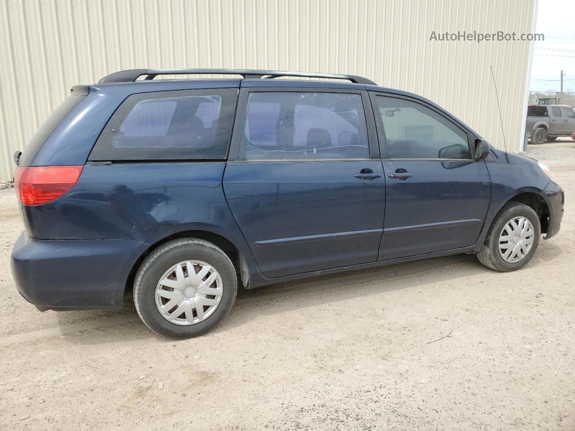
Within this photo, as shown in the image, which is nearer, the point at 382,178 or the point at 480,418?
the point at 480,418

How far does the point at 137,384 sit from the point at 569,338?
8.88 feet

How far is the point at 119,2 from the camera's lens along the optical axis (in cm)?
855

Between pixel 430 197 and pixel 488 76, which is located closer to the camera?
pixel 430 197

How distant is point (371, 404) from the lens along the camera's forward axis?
2346 mm

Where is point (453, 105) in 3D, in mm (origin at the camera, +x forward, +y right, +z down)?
(12711, 4599, -3064)

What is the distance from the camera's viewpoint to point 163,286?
2.90 meters

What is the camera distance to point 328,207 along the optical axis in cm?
327

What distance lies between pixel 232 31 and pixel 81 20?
2891 millimetres

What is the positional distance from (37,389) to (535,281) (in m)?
3.84

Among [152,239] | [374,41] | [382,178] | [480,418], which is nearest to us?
[480,418]

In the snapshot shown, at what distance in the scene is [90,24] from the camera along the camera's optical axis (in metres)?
8.45

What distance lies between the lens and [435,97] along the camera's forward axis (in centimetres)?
1242

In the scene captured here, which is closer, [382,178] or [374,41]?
[382,178]

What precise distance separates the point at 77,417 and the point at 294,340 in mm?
1340

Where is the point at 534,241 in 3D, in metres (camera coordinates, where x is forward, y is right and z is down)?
(4.23, 2.28, 0.24)

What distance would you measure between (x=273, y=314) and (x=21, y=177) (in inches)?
74.6

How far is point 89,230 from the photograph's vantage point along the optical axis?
8.87 ft

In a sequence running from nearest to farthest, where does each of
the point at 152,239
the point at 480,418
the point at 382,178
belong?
the point at 480,418 < the point at 152,239 < the point at 382,178

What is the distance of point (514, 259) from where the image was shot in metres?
4.18

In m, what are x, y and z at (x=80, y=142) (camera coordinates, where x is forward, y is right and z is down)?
(2.71, -1.23, -0.44)

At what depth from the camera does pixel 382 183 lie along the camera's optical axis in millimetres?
3434

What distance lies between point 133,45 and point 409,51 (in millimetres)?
6916
